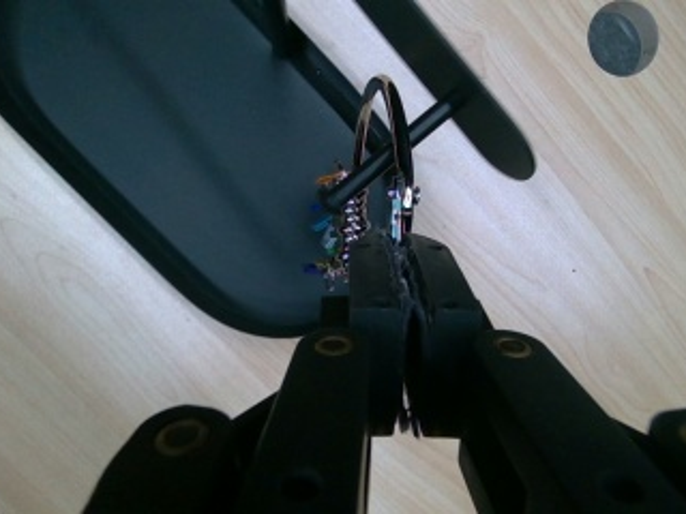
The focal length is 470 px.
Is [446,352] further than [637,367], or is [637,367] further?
[637,367]

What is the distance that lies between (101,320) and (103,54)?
0.536ft

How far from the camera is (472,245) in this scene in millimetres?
307

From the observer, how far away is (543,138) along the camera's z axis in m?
0.305

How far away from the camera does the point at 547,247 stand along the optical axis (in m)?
0.310

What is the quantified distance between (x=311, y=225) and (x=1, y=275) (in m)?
0.194

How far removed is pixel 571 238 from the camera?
31.1 centimetres

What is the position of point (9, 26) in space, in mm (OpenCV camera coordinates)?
(-197, -136, 279)

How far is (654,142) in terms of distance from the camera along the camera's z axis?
0.309 m

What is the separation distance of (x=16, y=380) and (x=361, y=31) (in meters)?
0.310

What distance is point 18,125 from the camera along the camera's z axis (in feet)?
0.937

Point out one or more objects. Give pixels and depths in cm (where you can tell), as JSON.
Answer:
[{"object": "small grey round disc", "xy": [620, 35], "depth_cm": 30.4}, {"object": "peg", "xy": [429, 118]}, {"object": "ring", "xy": [382, 140]}]

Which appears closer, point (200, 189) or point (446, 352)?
point (446, 352)

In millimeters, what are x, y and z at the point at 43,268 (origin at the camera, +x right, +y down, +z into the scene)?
(-185, 7, 293)

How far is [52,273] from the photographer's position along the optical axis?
0.294 metres

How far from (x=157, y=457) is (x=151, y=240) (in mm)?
261

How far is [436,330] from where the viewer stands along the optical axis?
0.258 feet
